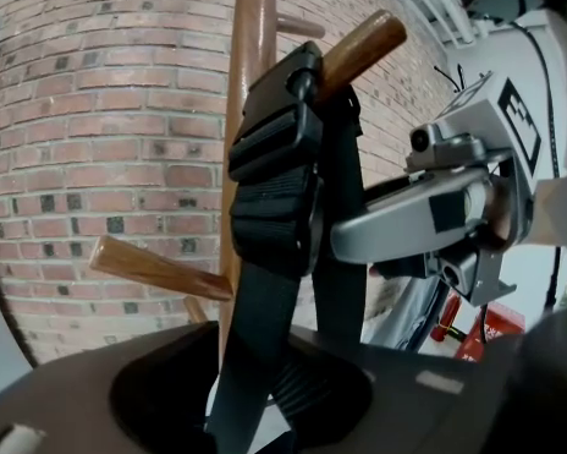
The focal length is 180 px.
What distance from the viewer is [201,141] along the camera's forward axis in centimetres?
37.8

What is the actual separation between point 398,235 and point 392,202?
0.052 ft

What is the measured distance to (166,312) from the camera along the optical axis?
1.386 feet

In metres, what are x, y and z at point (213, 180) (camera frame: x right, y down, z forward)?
(-0.166, -0.115, 0.415)

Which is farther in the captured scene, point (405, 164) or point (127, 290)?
point (405, 164)

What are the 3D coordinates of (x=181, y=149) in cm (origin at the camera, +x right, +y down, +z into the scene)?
(-22.4, -18.1, 35.9)

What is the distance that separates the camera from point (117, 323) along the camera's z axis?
34.7 cm

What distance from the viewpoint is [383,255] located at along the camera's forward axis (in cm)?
8.7

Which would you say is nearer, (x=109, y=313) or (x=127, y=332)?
(x=109, y=313)

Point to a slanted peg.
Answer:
[370,38]

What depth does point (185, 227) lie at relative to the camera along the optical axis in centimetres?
40.3

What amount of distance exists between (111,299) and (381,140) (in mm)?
1074

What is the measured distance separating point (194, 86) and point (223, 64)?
0.311 feet

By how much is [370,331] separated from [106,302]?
131.3 centimetres

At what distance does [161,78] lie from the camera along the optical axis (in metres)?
0.29

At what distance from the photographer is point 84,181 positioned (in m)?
0.25

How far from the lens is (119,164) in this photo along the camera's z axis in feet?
0.95

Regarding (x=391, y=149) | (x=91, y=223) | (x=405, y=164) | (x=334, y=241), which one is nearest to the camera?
(x=334, y=241)
